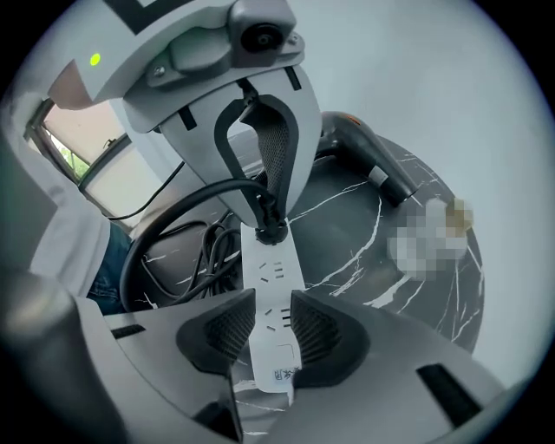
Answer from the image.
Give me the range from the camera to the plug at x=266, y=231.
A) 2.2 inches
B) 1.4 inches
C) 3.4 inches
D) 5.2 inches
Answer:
D) 5.2 inches
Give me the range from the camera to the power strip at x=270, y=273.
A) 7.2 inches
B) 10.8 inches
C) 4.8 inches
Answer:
C) 4.8 inches
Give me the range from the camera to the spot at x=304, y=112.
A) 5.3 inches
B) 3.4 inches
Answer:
B) 3.4 inches
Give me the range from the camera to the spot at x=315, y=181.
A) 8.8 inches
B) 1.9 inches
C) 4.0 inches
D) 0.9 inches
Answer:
A) 8.8 inches
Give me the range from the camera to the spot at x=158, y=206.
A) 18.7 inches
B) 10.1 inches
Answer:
B) 10.1 inches
